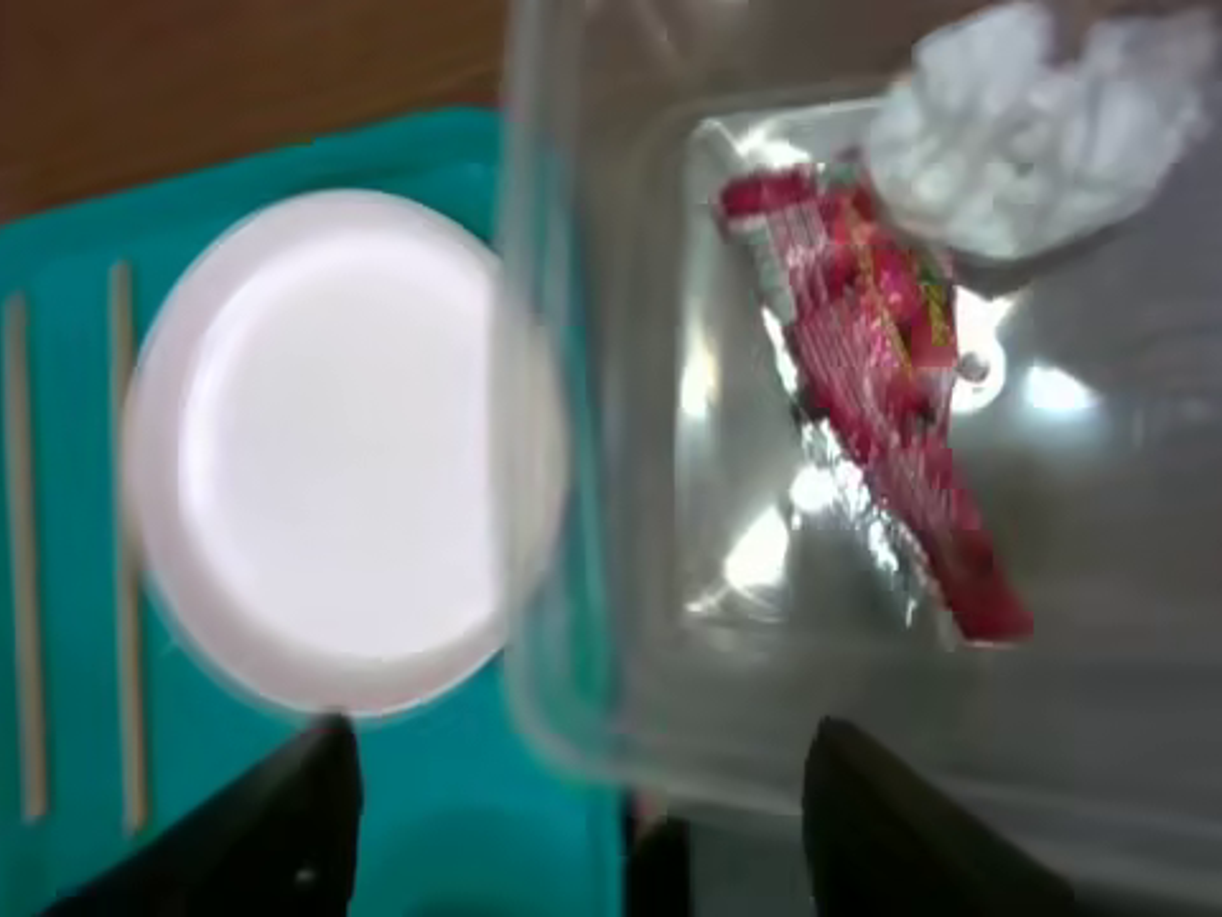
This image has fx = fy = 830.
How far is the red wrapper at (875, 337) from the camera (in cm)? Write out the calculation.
Physical size ≈ 13.5 cm
Edges: (798, 168), (1012, 638)
Size in pixels = √((1012 - 798)² + (638 - 168)²) = 516 px
Distance = focal length · physical size / size in pixels = 830 · 13.5 / 516 = 21.7 cm
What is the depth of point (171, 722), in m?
0.347
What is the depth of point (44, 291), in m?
0.371
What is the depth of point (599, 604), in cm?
26.6
